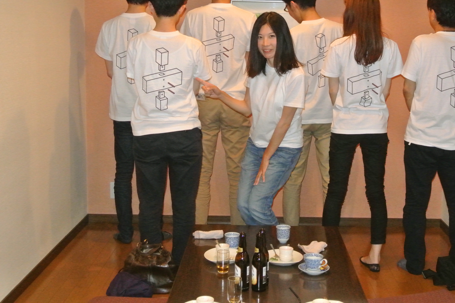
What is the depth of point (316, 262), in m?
3.032
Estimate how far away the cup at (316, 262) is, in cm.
306.1
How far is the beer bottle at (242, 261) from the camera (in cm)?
283.3
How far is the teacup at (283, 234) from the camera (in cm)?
344.7
